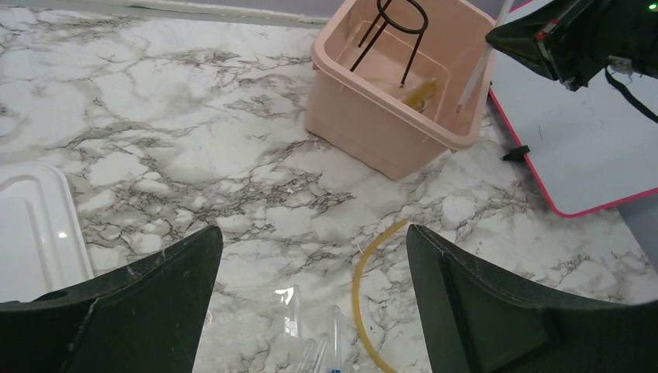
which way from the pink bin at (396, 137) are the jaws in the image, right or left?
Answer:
left
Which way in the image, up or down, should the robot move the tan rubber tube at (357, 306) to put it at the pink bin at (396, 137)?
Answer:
up
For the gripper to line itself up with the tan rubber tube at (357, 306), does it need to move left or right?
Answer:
right
